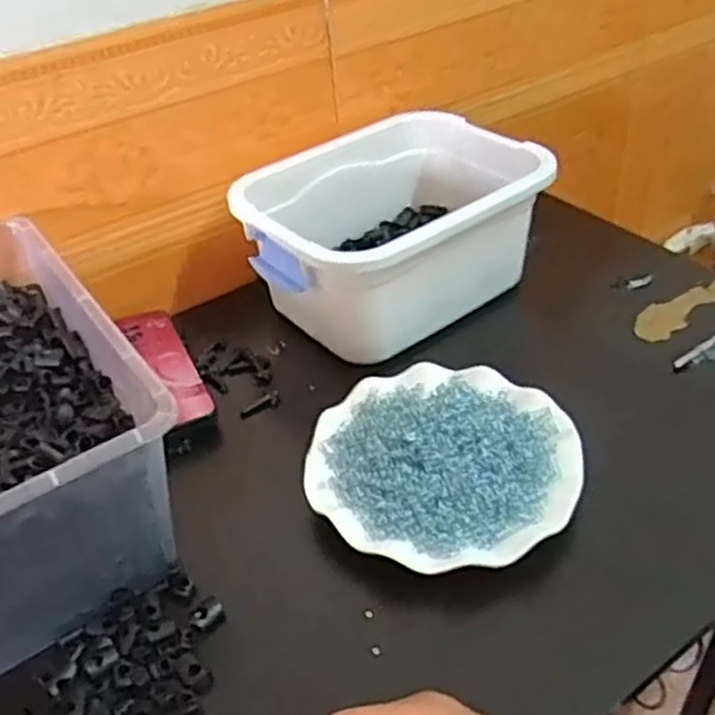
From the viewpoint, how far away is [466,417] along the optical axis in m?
0.53

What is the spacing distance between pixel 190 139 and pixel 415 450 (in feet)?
1.10

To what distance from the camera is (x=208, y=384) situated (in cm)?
62.6

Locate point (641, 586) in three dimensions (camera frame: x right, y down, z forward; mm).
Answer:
(261, 210, 699)

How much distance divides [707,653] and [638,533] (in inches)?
11.39

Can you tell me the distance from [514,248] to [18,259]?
0.41 meters

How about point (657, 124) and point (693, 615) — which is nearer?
point (693, 615)

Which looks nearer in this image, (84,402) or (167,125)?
(84,402)

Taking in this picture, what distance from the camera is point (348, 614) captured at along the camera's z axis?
0.51m

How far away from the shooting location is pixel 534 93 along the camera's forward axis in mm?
864

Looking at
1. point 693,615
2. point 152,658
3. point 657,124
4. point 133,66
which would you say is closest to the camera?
point 152,658

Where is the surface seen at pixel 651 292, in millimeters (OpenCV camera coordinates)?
(263, -58, 680)

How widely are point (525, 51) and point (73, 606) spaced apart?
673mm

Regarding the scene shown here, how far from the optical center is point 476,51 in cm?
77.0

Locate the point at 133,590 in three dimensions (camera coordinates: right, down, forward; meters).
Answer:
(-0.140, 0.146, 0.476)

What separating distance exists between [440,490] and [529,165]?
31.6 cm

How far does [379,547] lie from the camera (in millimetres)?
477

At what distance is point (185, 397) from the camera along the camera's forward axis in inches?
23.52

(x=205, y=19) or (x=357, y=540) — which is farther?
(x=205, y=19)

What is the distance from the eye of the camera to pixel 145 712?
41.2 cm

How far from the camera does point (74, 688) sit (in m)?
0.42

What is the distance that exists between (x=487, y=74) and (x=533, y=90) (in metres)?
0.08

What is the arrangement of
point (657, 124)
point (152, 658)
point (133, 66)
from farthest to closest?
1. point (657, 124)
2. point (133, 66)
3. point (152, 658)
